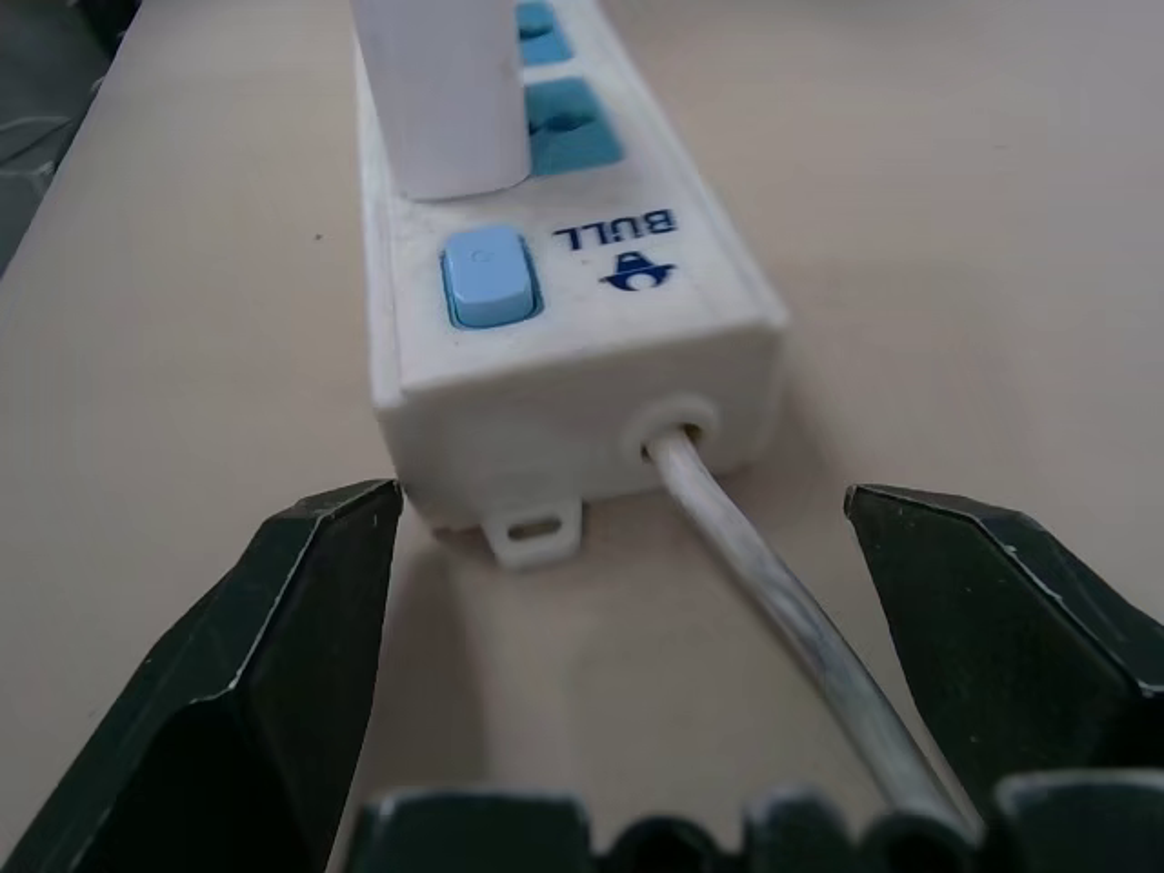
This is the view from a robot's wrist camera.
What's the camera depth reading for the pale blue switch at (488,277) (centimeters)? A rough figure will do. Digits only. -> 10
